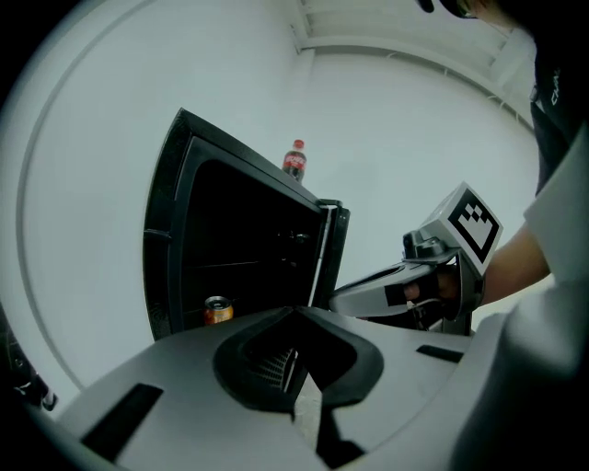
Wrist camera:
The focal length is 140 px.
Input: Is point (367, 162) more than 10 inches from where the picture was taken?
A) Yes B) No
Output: A
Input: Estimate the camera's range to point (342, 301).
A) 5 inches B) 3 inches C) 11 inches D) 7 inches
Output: A
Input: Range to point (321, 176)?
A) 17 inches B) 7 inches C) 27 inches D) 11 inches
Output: C
